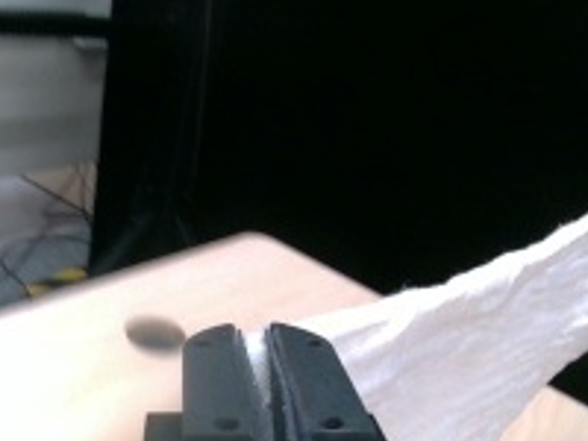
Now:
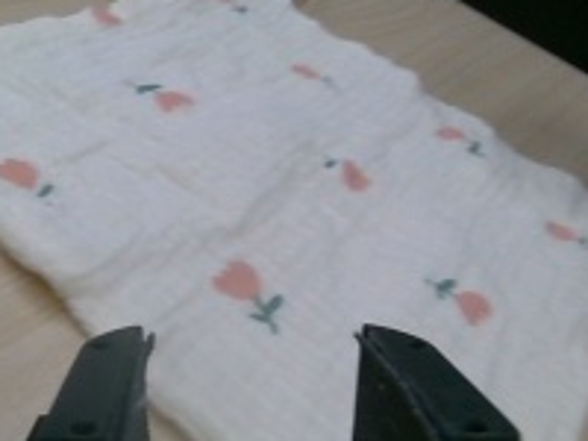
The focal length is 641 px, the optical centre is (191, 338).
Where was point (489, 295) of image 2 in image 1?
out of view
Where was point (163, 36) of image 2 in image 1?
out of view
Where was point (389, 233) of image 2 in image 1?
out of view
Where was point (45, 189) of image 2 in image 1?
out of view
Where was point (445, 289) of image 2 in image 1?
out of view
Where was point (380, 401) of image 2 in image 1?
on the gripper
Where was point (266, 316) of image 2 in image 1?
out of view
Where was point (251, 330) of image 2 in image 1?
out of view
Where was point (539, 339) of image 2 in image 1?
out of view
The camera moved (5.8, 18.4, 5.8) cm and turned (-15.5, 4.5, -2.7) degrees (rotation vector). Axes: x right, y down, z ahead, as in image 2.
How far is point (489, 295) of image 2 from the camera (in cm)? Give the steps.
Match in image 1: out of view, so can't triangulate
Estimated depth ≈ 25.1 cm
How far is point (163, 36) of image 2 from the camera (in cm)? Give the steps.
Match in image 1: out of view, so can't triangulate
Estimated depth ≈ 31.9 cm
